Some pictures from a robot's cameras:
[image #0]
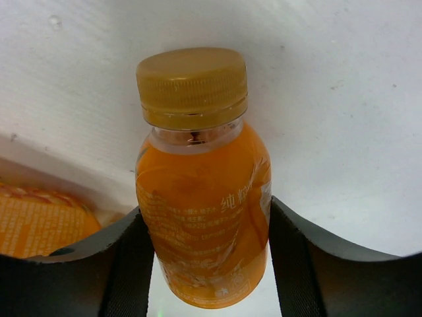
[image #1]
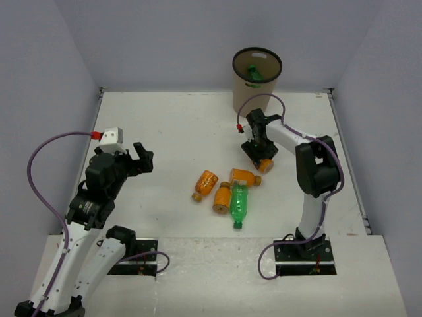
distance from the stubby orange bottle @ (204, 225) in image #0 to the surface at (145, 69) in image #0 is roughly 0.059 meters
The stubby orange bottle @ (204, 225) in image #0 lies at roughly 0.097 meters from the camera.
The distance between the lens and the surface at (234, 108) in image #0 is 0.090 meters.
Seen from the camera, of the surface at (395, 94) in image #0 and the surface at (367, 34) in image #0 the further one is the surface at (395, 94) in image #0.
